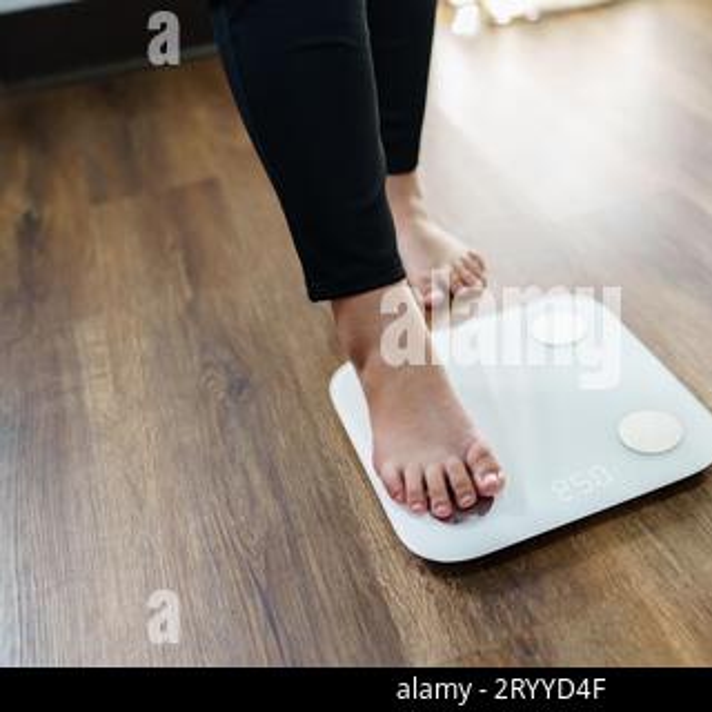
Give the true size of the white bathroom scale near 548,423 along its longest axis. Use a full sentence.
Tip to tip, the white bathroom scale near 548,423 measures about 28.2 centimetres.

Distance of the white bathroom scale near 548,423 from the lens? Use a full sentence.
The range from the camera to the white bathroom scale near 548,423 is 115.3 centimetres.

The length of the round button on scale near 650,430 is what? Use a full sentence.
Taking its longest dimension, the round button on scale near 650,430 measures about 5.3 centimetres.

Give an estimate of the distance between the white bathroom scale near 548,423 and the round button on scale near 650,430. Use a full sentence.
Measured point to point, the white bathroom scale near 548,423 and the round button on scale near 650,430 are 8.6 centimetres apart.

